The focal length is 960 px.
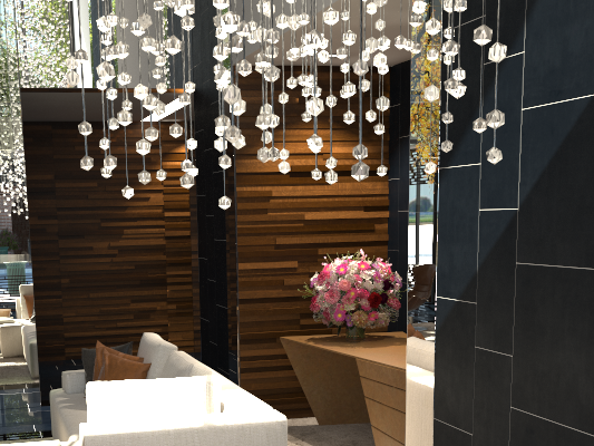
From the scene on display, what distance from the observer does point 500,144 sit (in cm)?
391

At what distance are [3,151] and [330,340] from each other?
3417 mm

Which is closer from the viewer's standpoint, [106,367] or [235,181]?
[106,367]

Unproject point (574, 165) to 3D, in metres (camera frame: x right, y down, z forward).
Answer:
(0.93, -0.18, 3.45)

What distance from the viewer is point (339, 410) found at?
25.1ft

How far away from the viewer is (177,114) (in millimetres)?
11169

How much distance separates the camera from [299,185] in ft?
25.9

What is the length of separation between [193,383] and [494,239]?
5.76 feet

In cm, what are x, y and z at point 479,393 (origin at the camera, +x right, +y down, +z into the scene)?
(76, 71, 401)

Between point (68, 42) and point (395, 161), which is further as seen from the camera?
point (68, 42)

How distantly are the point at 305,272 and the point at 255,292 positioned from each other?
1.49ft

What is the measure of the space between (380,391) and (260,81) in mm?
2819

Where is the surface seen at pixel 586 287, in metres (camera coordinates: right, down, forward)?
(0.97, 0.22, 3.35)

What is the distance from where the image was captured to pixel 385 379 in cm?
607

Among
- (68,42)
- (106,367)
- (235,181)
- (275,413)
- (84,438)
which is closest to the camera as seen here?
(84,438)

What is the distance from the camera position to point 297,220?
7.88 meters

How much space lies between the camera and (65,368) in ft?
35.5

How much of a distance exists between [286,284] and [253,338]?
1.67 feet

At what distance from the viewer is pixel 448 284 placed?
4.29 metres

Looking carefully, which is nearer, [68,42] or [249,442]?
[249,442]

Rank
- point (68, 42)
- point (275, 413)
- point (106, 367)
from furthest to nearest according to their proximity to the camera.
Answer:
1. point (68, 42)
2. point (106, 367)
3. point (275, 413)

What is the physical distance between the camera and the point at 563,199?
3.50 metres

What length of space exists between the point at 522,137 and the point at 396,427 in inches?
106
